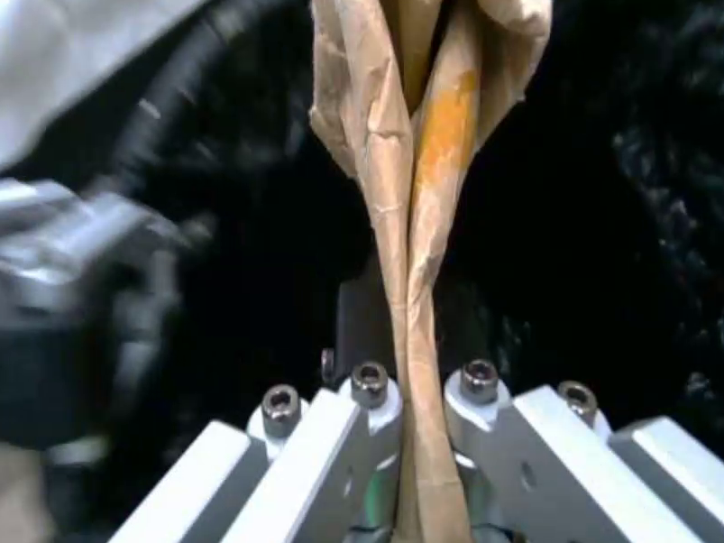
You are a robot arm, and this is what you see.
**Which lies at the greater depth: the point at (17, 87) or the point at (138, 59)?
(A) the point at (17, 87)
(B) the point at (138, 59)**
(B) the point at (138, 59)

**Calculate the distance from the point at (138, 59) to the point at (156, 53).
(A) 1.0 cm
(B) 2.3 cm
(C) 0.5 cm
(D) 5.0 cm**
(B) 2.3 cm

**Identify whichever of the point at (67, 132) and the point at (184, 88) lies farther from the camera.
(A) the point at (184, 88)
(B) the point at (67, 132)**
(B) the point at (67, 132)

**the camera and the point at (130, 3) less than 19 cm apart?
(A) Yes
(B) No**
(B) No

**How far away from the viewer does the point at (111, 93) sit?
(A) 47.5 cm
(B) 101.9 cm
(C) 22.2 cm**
(A) 47.5 cm

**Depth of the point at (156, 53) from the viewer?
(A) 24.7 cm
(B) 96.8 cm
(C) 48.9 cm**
(C) 48.9 cm

